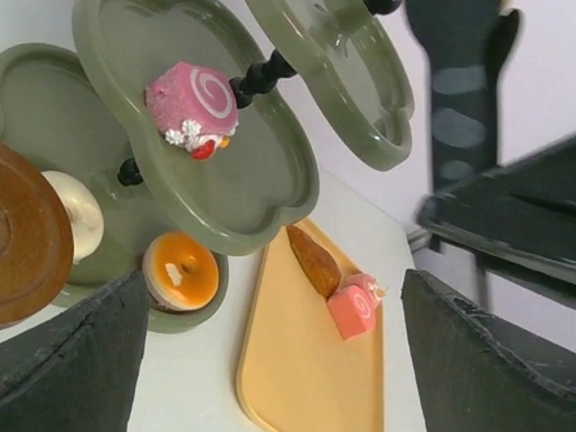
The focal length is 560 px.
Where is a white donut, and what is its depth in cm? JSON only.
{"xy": [81, 204], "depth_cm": 41.7}
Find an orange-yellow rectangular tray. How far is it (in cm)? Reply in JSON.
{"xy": [311, 397], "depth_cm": 57.8}
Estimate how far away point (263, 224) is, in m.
0.411
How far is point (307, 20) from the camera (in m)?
0.317
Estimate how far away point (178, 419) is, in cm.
43.7
